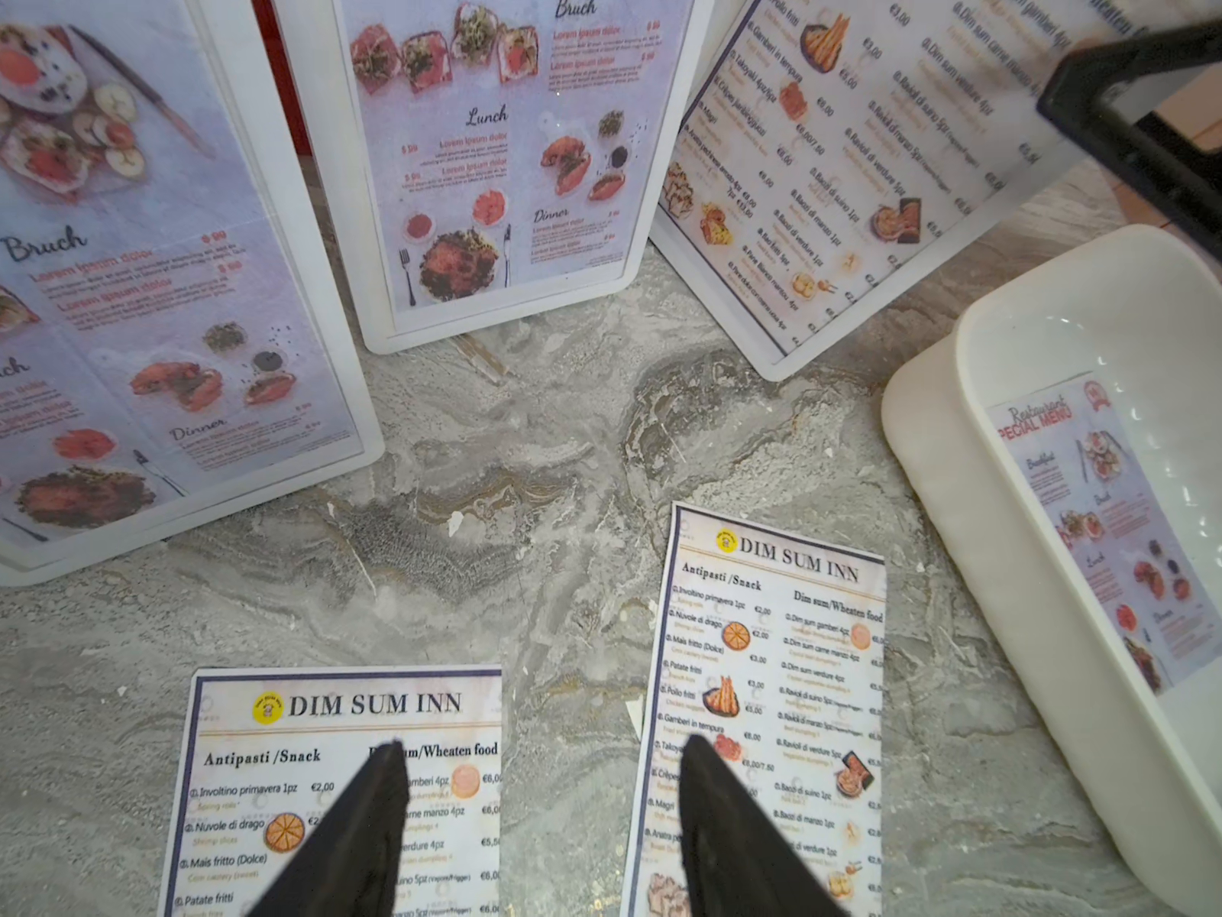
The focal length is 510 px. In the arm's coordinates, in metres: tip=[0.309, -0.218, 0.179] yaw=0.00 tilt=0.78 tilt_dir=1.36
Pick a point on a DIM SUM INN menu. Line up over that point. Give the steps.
DIM SUM INN menu: pixel (838, 176)
Going straight down, the gripper lands at: (473, 683)
Gap right in the picture ≈ 0.159 m
Gap up in the picture ≈ 0.217 m
Picture right, in the arm's axes = (cos(yaw), sin(yaw)) = (cos(0.00), sin(0.00)) = (1.000, 0.000)
Picture up, in the arm's axes = (-sin(yaw), cos(yaw)) = (0.000, 1.000)
Move = gap right × picture right + gap up × picture up = 0.159 × (1.000, 0.000) + 0.217 × (0.000, 1.000) = (0.159, 0.217) m
New position = tip + move = (0.309, -0.218) + (0.159, 0.217) = (0.468, -0.001) m
Distance to move = √(0.159² + 0.217²) = 0.269 m
Lined up before moving (within 0.02 m)? 0.269 ≥ 0.02, so no
